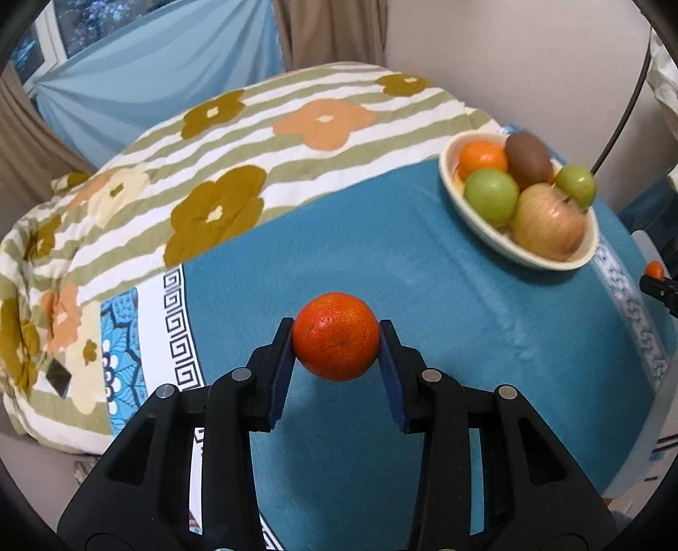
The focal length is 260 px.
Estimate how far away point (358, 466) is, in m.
0.131
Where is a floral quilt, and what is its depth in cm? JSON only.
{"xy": [212, 170], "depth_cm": 59.1}
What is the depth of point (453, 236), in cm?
21.8
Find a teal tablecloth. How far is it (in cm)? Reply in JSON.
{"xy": [424, 305], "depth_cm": 18.8}
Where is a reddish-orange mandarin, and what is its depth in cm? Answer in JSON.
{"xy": [336, 354], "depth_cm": 9.1}
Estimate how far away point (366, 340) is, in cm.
9.5
